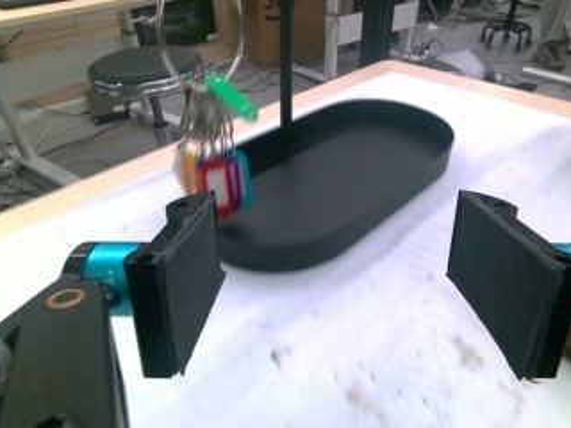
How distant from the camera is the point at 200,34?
2.562 meters

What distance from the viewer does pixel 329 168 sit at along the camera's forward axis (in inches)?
15.72

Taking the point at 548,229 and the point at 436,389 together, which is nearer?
the point at 436,389

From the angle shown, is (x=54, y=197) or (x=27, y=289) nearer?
(x=27, y=289)

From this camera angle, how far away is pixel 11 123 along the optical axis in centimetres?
148.6

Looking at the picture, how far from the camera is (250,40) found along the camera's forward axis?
2.574 meters

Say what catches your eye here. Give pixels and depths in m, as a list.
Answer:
- tray (343, 179): 0.383 m
- keys (215, 168): 0.290 m

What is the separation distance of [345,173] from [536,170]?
19.8 cm

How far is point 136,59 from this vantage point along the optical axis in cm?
110.3

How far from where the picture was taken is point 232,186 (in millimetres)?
299

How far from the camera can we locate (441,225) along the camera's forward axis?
0.323m

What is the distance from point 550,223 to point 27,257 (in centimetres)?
43.0

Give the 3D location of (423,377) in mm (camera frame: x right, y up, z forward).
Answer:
(80, -94, 219)

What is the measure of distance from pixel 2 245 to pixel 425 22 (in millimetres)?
3727

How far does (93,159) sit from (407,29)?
2026mm

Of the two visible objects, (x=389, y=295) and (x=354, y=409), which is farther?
(x=389, y=295)

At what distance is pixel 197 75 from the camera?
108.4 cm

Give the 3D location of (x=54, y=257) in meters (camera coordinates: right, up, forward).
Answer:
(-0.181, -0.034, 0.310)
